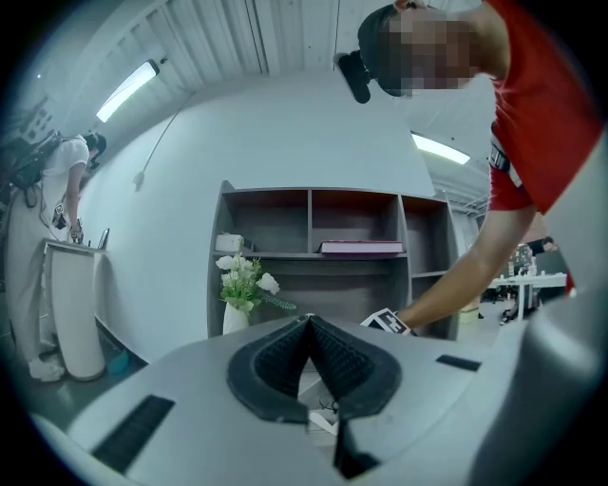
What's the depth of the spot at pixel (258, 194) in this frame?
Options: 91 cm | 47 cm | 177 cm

47 cm

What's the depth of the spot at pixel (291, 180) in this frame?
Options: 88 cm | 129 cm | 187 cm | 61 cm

61 cm

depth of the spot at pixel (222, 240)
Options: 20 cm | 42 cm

42 cm

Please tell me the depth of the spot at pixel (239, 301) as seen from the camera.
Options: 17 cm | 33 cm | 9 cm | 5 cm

33 cm

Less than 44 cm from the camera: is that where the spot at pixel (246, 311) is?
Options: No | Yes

Yes

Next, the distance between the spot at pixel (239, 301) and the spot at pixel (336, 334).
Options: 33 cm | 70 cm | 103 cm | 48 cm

33 cm

